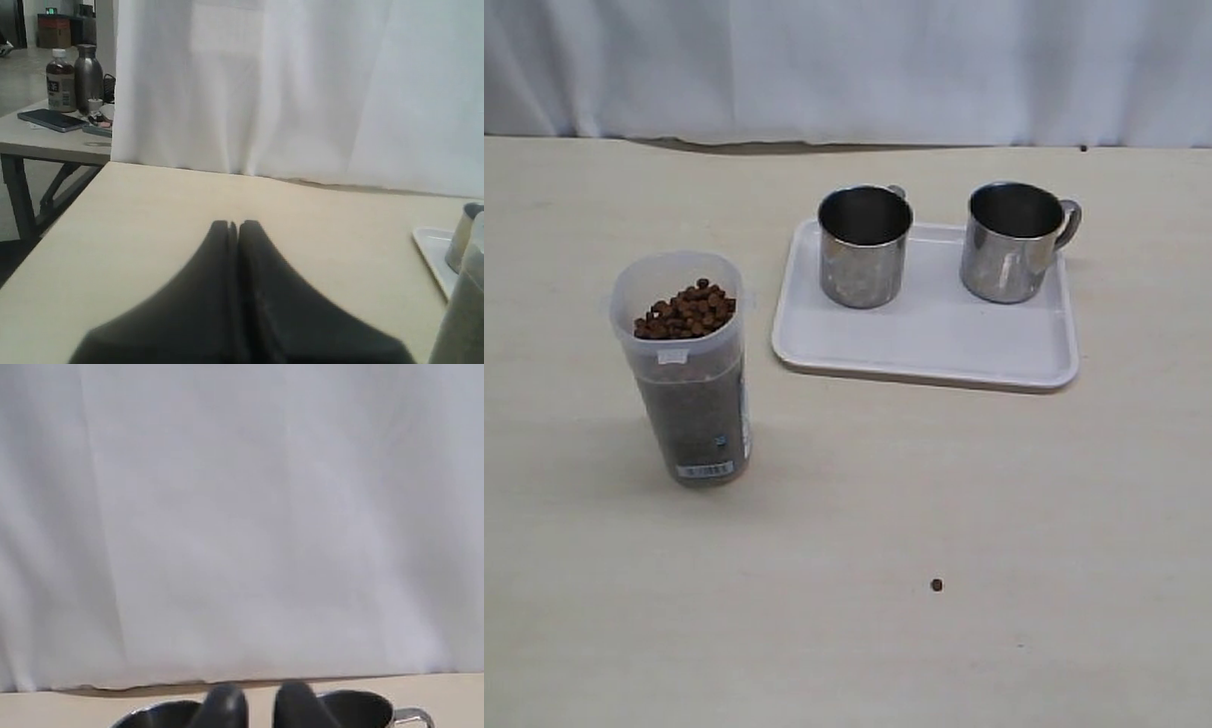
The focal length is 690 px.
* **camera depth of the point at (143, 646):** 755 mm
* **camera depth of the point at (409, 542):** 652 mm
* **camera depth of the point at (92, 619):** 770 mm
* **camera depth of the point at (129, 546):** 727 mm
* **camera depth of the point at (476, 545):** 637 mm
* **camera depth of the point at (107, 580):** 747 mm
